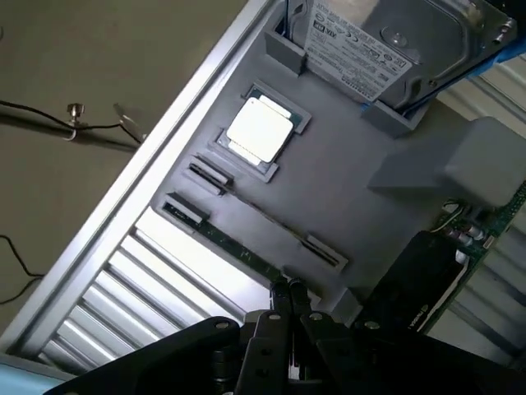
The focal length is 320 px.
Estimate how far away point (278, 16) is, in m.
0.225
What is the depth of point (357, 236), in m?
0.263
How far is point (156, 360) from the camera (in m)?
0.083
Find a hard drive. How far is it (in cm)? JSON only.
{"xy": [391, 51], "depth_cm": 16.7}
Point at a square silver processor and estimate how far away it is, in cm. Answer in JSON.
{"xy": [261, 127], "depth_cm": 25.1}
